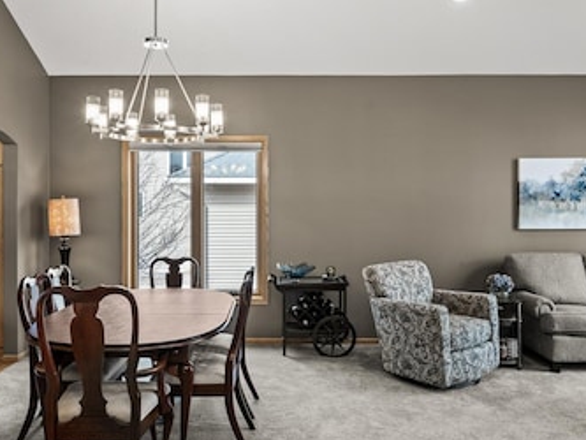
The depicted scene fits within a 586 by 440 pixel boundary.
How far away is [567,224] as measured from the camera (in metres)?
6.03

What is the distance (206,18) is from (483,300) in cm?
348

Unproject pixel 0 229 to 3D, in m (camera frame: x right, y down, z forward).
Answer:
(-2.73, 0.09, 5.15)

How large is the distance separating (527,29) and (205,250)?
3.80 metres

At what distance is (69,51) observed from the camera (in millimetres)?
5472

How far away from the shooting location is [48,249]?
18.7ft

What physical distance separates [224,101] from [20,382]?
326 centimetres

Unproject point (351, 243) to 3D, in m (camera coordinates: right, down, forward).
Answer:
(0.59, 0.24, 5.95)

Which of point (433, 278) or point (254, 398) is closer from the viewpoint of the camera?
point (254, 398)

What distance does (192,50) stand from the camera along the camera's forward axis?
217 inches

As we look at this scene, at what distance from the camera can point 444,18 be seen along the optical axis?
17.4 ft

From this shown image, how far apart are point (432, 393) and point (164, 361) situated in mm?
2319

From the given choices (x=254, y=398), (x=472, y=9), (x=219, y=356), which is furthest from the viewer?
(x=472, y=9)

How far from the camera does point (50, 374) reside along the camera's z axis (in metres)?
2.37

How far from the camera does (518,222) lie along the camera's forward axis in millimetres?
6018

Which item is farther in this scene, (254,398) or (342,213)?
(342,213)

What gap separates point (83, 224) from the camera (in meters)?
5.84

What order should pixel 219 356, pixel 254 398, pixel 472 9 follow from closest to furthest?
1. pixel 219 356
2. pixel 254 398
3. pixel 472 9

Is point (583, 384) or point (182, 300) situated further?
point (583, 384)

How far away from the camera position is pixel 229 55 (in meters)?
5.63

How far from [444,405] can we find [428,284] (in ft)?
4.97

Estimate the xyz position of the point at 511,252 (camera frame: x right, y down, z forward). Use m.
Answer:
(2.23, 0.33, 6.03)

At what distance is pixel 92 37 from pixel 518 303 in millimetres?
4617
